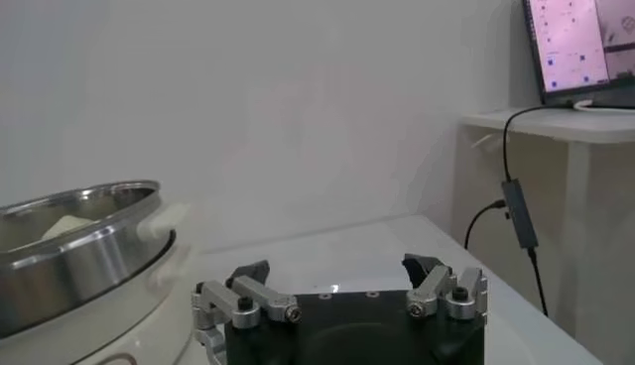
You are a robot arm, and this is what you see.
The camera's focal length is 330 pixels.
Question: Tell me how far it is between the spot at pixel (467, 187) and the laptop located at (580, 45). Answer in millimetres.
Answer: 357 mm

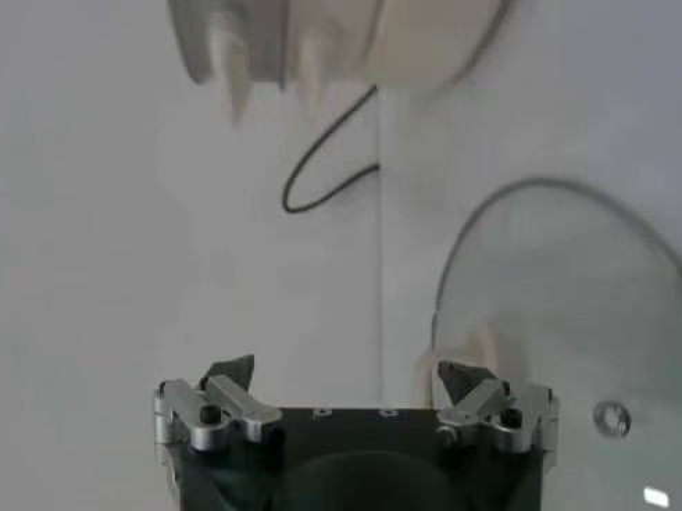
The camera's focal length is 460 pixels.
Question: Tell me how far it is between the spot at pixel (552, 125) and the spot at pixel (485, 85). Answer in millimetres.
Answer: 81 mm

